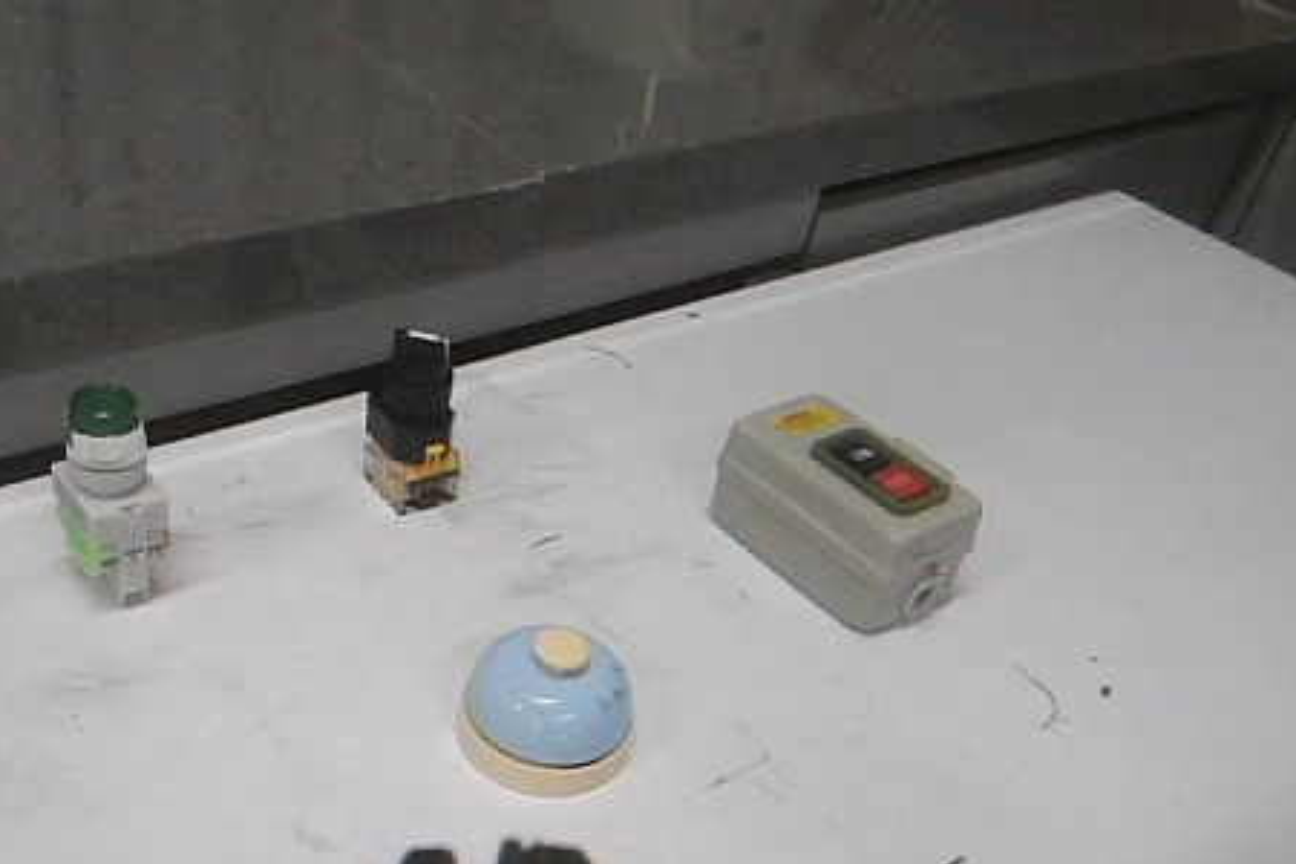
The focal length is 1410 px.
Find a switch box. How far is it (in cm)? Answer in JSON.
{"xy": [833, 502], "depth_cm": 55.7}
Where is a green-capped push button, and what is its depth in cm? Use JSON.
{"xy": [105, 410], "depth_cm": 48.7}
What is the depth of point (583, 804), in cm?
48.6
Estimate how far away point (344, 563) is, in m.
0.568
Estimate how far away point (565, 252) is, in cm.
69.5
